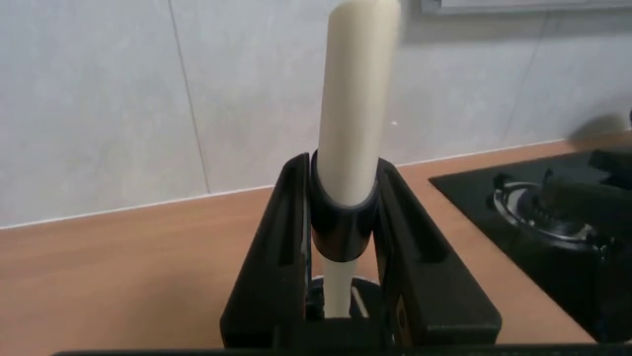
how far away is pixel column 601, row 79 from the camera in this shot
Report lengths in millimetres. It's roughly 858 millimetres from the lens.
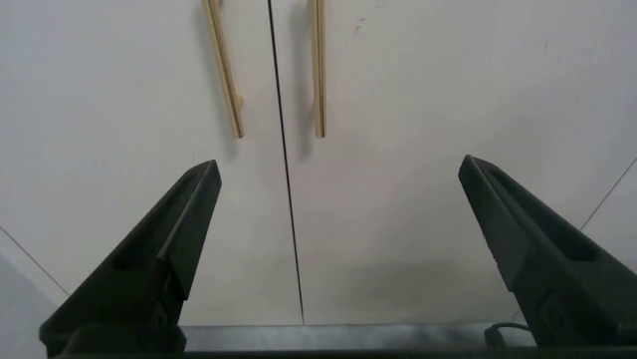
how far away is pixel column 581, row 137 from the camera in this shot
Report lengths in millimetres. It's roughly 349 millimetres from the lens.
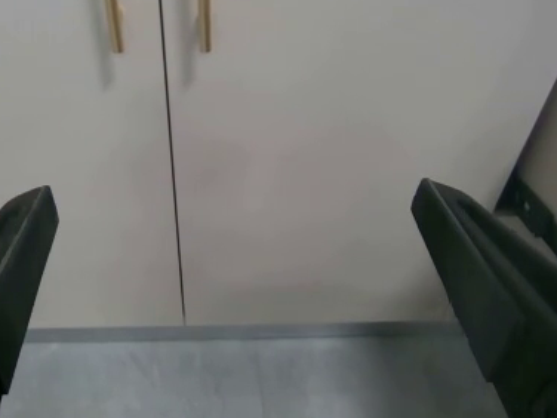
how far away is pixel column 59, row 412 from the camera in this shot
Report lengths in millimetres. It's roughly 760 millimetres from the lens.
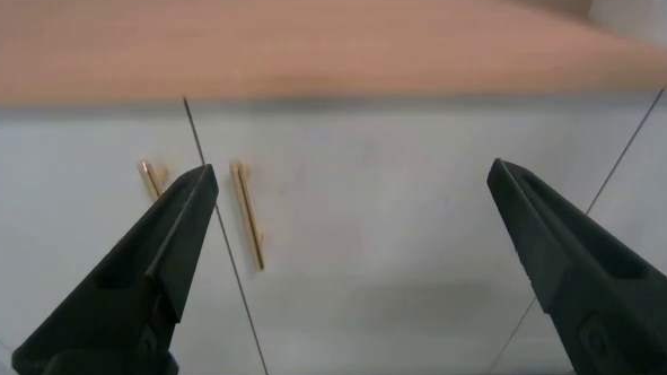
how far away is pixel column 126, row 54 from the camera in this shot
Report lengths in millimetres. It's roughly 323 millimetres from the lens.
